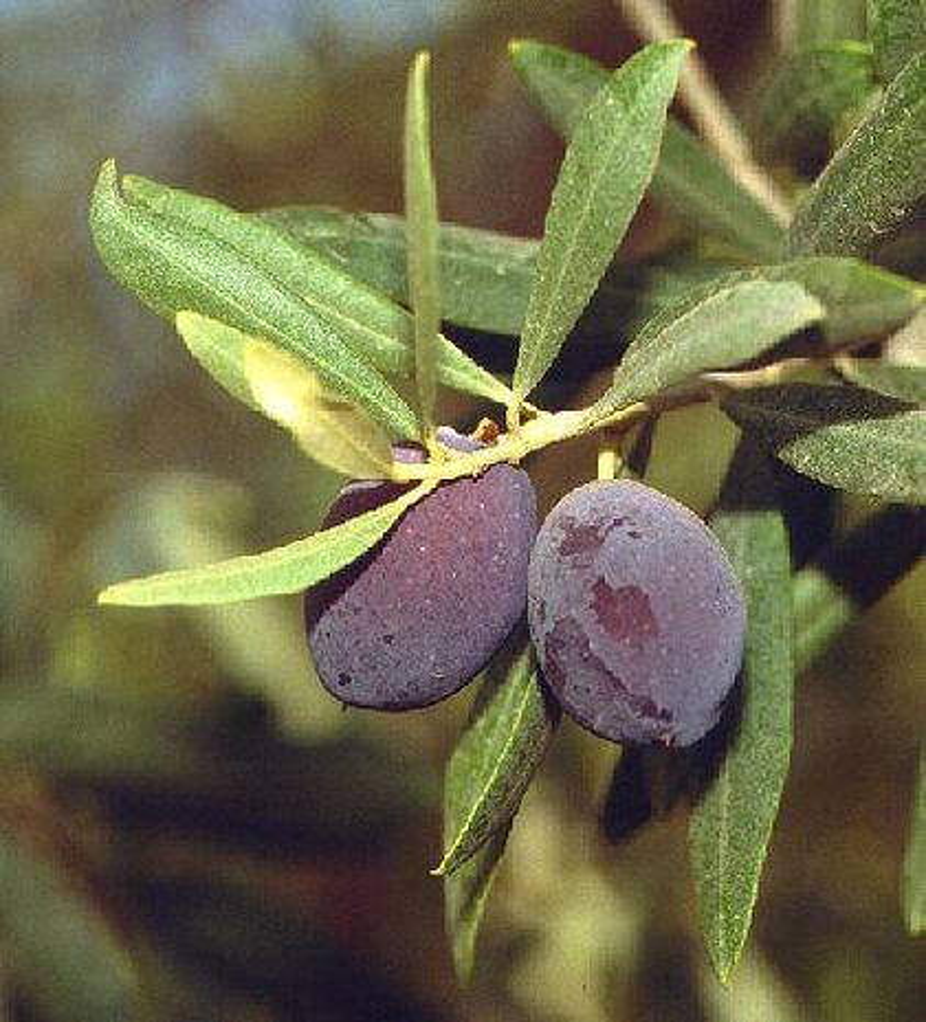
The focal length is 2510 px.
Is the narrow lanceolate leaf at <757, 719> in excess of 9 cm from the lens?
yes
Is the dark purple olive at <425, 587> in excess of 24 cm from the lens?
no
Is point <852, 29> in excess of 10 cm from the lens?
yes
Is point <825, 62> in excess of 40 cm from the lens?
no
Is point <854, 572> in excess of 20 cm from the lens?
yes
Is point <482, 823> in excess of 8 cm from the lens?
yes
